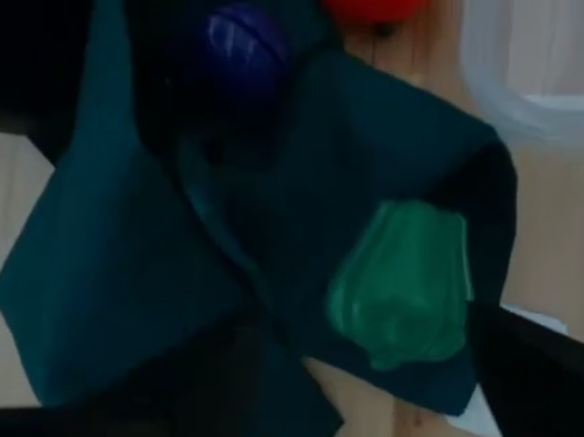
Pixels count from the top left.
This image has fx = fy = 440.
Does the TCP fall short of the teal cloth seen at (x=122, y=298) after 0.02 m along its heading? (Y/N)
Y.

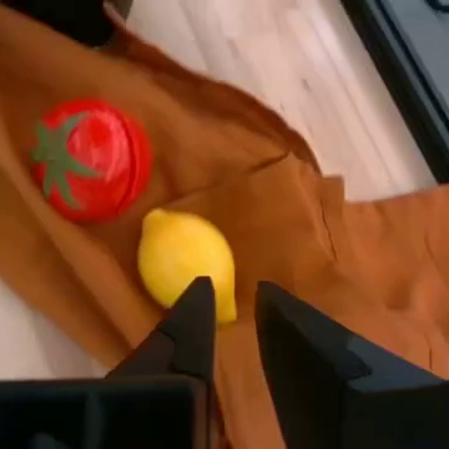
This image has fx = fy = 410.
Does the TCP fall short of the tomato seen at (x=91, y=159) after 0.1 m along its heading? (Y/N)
N.

